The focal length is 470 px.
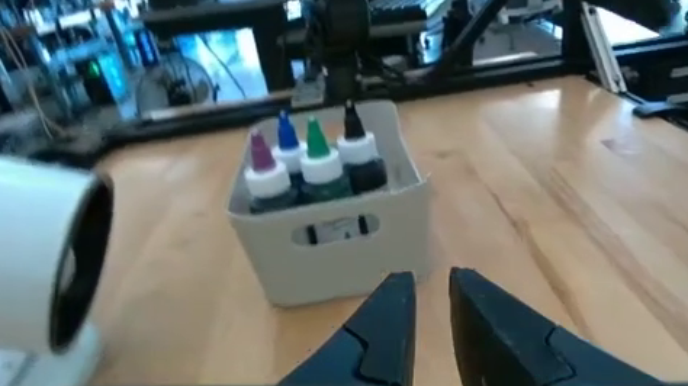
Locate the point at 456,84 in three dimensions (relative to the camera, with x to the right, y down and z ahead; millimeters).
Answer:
(177, -169, 726)

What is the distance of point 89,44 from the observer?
427.4cm

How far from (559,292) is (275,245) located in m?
0.193

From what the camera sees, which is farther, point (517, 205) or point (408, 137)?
point (408, 137)

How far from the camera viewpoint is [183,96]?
3.397m

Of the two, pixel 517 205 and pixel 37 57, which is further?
pixel 37 57

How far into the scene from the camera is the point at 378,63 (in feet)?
2.509

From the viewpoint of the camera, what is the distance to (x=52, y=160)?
0.693 meters

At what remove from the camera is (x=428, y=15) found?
0.951m

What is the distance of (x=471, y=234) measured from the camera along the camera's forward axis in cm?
38.4

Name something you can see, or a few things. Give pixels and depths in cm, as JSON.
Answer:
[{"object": "tray", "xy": [264, 241], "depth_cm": 31.0}]

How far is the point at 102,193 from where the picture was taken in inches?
12.23

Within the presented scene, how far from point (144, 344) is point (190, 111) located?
55.9 centimetres

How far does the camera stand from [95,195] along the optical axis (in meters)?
0.305

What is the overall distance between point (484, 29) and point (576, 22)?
0.459 ft

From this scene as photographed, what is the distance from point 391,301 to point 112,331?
1.115 feet

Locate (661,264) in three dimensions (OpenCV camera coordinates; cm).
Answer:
(22.2, 5.0, 30.9)

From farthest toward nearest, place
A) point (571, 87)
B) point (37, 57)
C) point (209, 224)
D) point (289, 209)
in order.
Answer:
point (37, 57) → point (571, 87) → point (209, 224) → point (289, 209)
